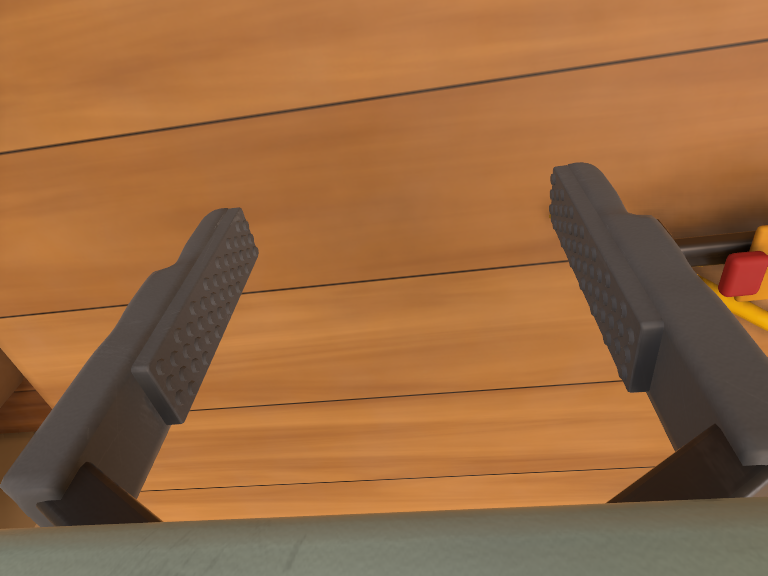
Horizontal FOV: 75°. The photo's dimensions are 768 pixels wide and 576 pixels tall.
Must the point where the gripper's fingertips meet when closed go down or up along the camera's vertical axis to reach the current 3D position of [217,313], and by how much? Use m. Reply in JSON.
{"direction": "down", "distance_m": 0.026}

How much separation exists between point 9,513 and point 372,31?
1.750m

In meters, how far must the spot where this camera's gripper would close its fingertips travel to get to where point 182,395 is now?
0.070

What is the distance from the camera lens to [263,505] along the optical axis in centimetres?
43.8

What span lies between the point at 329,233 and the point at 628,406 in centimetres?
23.6

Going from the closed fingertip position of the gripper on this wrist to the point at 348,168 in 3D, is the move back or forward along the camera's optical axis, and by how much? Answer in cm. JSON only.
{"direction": "forward", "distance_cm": 11.1}

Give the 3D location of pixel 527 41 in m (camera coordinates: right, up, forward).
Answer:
(0.060, 0.103, 0.206)

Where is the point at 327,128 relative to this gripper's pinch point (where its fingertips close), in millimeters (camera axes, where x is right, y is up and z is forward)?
(-29, 55, 99)

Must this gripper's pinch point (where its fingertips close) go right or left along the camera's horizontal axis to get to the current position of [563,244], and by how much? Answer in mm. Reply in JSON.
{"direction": "right", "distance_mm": 40}

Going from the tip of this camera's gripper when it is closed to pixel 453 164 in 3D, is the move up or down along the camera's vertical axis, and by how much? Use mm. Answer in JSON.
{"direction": "up", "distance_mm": 40}

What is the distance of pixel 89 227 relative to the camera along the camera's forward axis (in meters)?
0.271

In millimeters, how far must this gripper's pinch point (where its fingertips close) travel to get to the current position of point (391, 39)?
113

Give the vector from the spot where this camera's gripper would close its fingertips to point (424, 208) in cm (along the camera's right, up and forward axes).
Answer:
(1.8, 2.1, 12.2)

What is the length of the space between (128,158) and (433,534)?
0.847 ft

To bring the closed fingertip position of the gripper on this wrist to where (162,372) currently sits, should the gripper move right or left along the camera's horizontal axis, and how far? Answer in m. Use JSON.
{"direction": "left", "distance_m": 0.043}

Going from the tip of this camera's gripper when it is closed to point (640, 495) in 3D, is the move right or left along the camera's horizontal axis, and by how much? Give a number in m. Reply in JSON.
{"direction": "right", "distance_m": 0.026}

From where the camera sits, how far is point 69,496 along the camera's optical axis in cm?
6.9

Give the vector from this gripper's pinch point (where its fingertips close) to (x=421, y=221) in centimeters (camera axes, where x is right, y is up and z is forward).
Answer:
(1.7, 1.5, 12.6)

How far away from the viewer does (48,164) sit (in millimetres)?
250

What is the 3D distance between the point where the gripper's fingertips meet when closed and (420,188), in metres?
0.120
